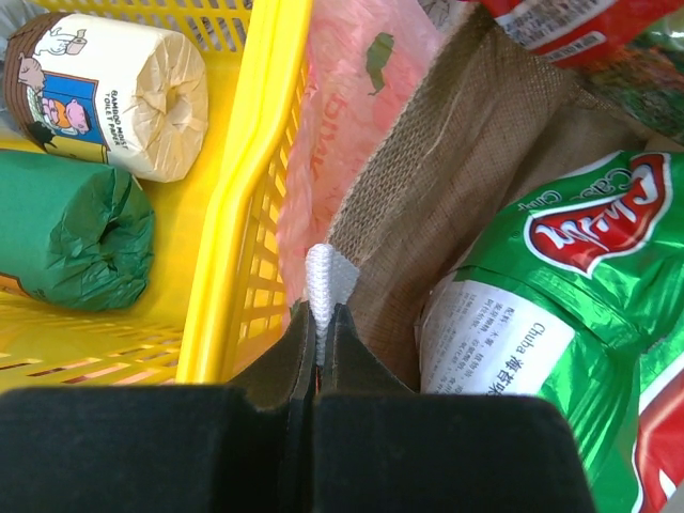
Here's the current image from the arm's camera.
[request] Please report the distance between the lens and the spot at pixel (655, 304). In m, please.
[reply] 0.138 m
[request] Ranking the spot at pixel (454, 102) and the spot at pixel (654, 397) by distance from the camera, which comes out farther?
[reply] the spot at pixel (454, 102)
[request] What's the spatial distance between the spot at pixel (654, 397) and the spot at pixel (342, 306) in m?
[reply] 0.108 m
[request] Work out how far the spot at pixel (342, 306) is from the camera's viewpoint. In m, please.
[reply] 0.138 m
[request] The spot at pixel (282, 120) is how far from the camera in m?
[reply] 0.132 m
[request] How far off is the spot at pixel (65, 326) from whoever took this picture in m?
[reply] 0.277 m
